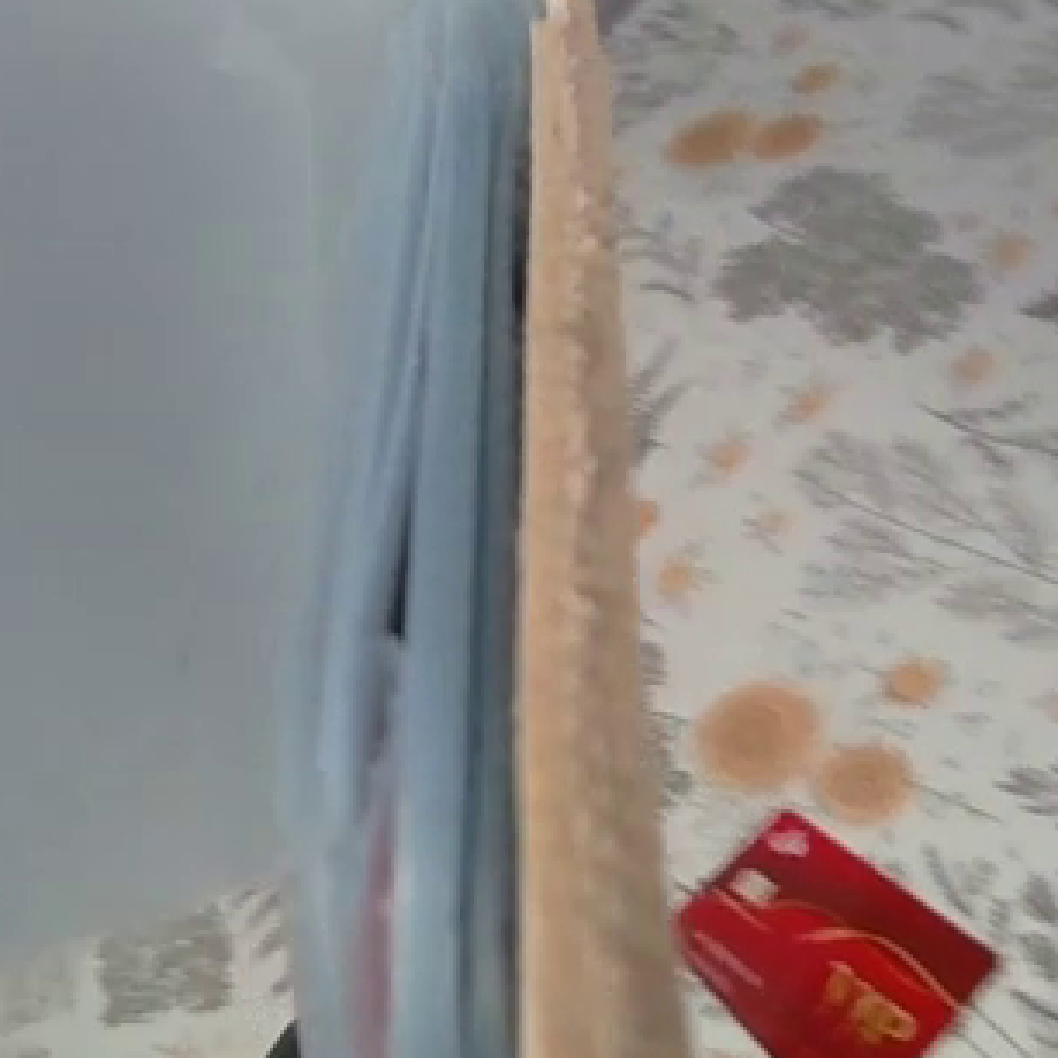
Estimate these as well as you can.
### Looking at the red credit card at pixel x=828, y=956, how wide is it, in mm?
81 millimeters

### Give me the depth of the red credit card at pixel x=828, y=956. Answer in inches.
17.2 inches

